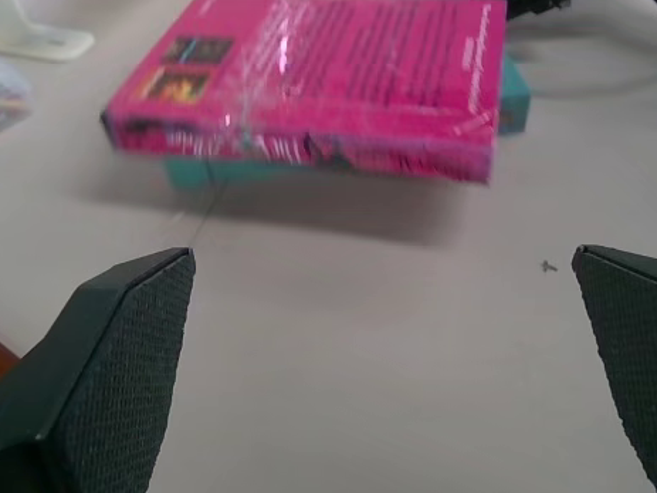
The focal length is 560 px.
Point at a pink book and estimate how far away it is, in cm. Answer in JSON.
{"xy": [375, 84], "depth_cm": 30.5}
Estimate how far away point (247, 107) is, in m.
0.30
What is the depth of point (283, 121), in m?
0.29
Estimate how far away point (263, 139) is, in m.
0.29
